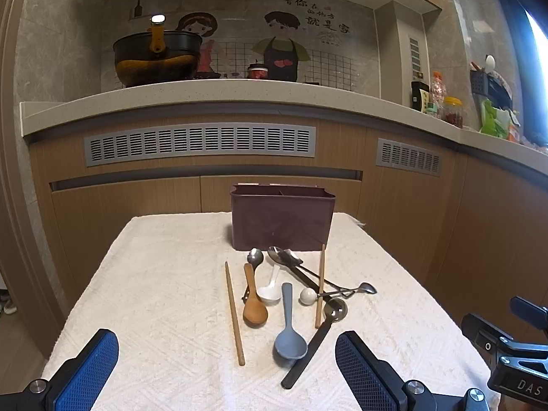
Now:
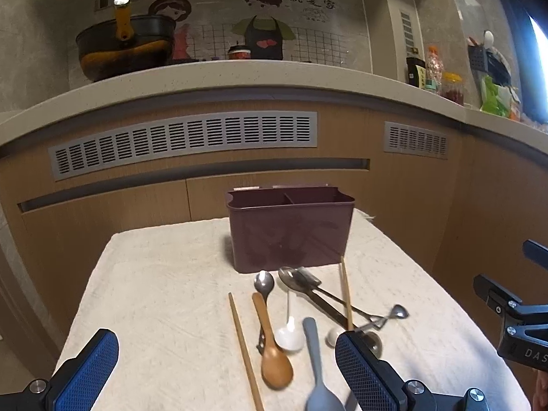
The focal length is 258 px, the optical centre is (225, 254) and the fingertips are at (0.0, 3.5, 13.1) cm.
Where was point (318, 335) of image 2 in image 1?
[292, 296]
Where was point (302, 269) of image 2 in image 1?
[288, 251]
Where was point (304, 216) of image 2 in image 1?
[296, 215]
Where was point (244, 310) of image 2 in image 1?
[236, 275]
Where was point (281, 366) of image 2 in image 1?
[259, 311]
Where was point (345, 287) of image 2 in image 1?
[322, 266]
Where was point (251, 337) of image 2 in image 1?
[238, 292]
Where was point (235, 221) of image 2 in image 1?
[235, 208]
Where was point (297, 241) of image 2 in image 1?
[288, 232]
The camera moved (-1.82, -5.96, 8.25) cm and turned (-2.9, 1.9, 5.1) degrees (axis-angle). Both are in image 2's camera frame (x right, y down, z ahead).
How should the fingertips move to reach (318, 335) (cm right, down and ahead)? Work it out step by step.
Same point in image 1: (292, 296)
Lens distortion: too large to triangulate
Depth ≈ 27.0 cm
Right of the camera ≈ 10.6 cm
Down from the camera ≈ 9.3 cm
From the fingertips = (right, down, depth) - fingertips = (10.6, 9.3, 27.0) - (0.0, 3.5, 13.1) = (10.6, 5.8, 13.9) cm
Would closing now pinch that exact spot? no
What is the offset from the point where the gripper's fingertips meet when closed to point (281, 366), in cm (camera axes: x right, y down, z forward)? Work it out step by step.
Same point in image 1: (259, 311)
Lens distortion: too large to triangulate
Depth ≈ 22.8 cm
Right of the camera ≈ 5.4 cm
Down from the camera ≈ 10.7 cm
From the fingertips = (right, down, depth) - fingertips = (5.4, 10.7, 22.8) - (0.0, 3.5, 13.1) = (5.4, 7.2, 9.7) cm
Would closing now pinch that exact spot? no
